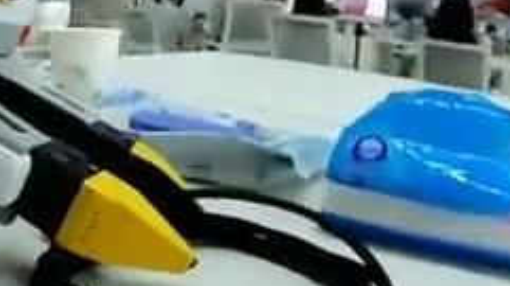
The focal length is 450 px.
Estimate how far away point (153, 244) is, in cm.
14.5
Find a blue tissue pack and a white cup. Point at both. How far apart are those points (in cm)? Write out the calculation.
Blue tissue pack: pixel (451, 174), depth ≈ 18.5 cm
White cup: pixel (83, 54), depth ≈ 39.5 cm
Difference in the image plane ≈ 23.7 cm
Depth difference = 39.5 − 18.5 = 21.0 cm
Distance = √(difference in the image plane² + depth difference²) = √(23.7² + 21.0²) = 31.7 cm
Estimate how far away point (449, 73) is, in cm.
231.8
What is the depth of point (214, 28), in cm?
331.8
